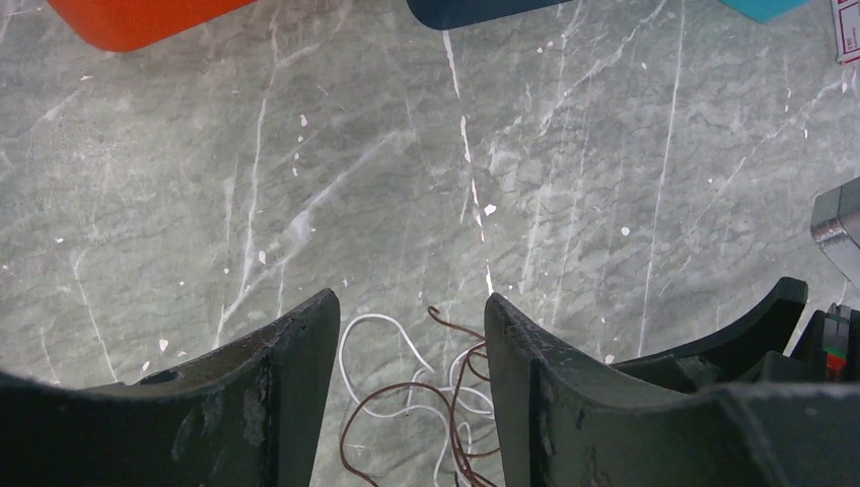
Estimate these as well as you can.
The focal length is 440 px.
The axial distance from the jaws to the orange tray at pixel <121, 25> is 0.131 m.
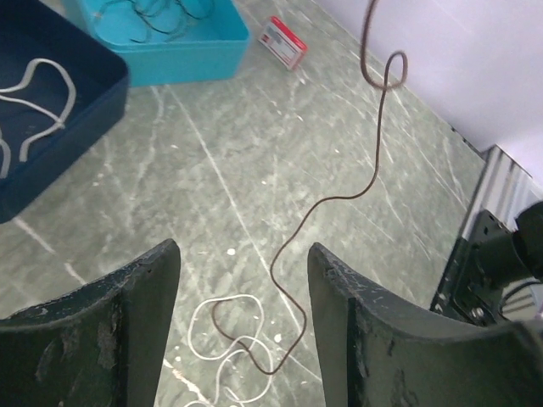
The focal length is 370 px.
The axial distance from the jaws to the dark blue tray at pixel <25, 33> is 0.291 m.
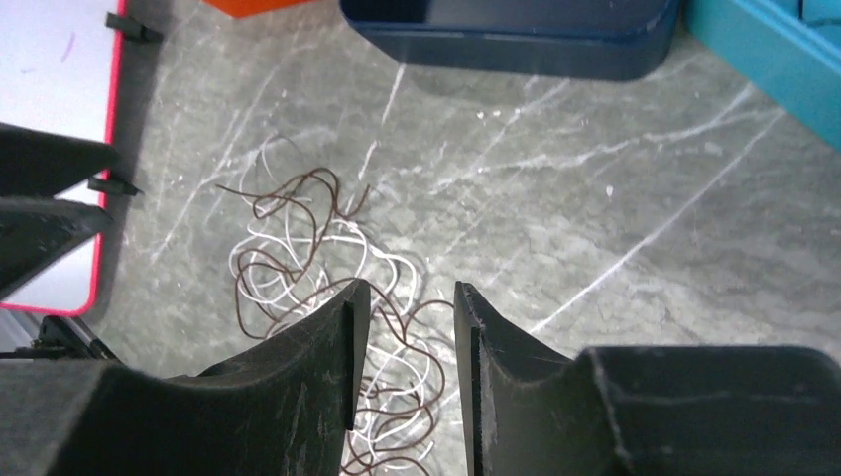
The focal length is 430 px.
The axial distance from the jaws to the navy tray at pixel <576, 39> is 0.121 m.
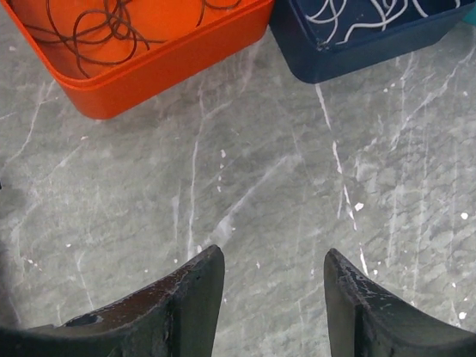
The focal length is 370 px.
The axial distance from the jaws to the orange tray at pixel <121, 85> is 0.153 m.
